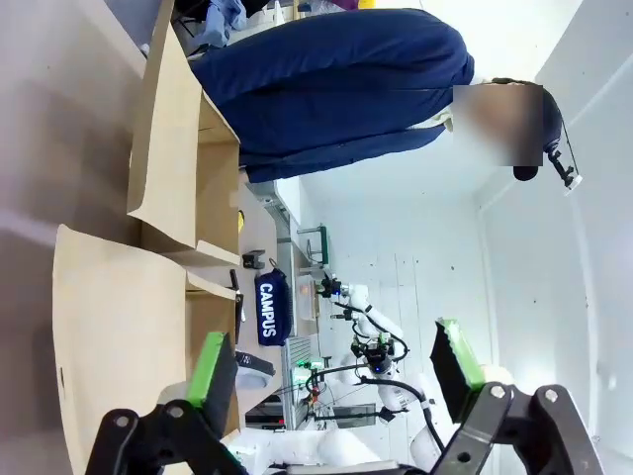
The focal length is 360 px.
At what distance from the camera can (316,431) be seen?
982 mm

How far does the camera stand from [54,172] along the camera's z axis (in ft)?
0.968

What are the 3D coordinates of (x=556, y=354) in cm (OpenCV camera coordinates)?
(214.9, 100.3, 260.1)

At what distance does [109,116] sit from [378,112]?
1.855 ft

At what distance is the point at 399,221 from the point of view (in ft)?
13.486

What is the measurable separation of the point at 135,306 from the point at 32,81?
0.252 meters

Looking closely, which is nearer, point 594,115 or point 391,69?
point 391,69

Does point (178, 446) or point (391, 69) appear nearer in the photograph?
point (178, 446)

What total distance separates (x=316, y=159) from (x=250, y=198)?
238 millimetres

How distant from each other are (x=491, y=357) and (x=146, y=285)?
13.950 feet

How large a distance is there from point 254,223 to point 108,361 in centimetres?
78.9

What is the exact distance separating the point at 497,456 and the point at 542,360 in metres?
1.281

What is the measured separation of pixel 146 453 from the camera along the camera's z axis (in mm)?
84

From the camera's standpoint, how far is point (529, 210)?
10.135 ft

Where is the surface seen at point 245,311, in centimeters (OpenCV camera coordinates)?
(-17.8, 17.2, 88.2)

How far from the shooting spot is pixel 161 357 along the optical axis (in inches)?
13.09

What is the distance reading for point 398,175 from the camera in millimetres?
3712

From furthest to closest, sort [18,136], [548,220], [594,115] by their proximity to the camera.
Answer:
[548,220], [594,115], [18,136]

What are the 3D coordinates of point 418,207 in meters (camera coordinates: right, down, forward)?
(1.216, -0.420, 4.129)

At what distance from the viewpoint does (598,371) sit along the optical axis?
6.597 ft

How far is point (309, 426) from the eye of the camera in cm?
221.0

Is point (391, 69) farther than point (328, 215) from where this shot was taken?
No

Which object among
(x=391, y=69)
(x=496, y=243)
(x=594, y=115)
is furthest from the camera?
(x=496, y=243)
